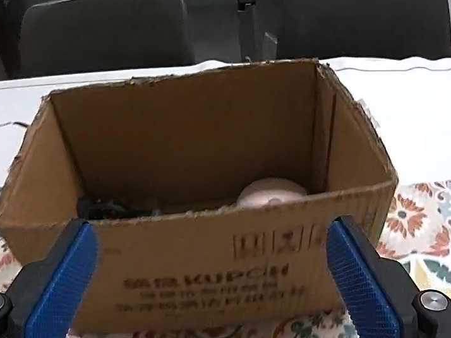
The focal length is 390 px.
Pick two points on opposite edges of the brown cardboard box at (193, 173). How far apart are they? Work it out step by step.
Physical span ~ 19.7 cm
Endpoints: (181, 76), (213, 326)
Span in pixels = sqrt((213 - 181)**2 + (326 - 76)**2) = 252 px
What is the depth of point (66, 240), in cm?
9.9
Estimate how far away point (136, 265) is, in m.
0.215
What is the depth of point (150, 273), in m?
0.220
